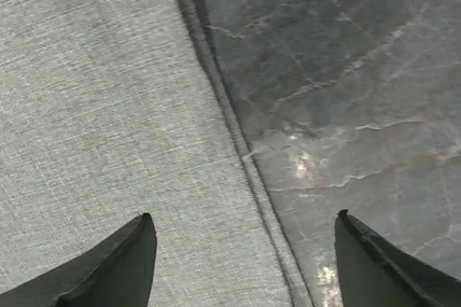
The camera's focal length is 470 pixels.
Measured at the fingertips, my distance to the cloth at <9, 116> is 105 mm.
